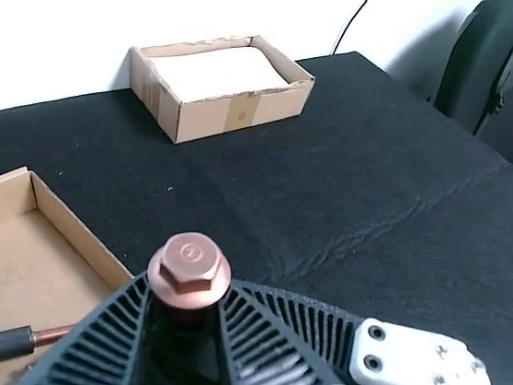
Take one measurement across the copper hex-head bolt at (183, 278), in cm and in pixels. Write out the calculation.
Physical span ≈ 2.0 cm
Opposite edges: (162, 300), (217, 246)
Apparent span = √((217 - 162)² + (300 - 246)²) = 77 px
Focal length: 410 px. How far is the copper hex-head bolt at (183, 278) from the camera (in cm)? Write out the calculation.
Depth = focal length · physical span / apparent span = 410 · 2.0 / 77 = 10.6 cm
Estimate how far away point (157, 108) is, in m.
0.434
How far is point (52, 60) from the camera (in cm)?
45.2
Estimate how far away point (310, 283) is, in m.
0.329
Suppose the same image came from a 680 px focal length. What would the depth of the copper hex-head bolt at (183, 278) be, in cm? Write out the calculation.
Depth = focal length · physical span / apparent span = 680 · 2.0 / 77 = 17.7 cm
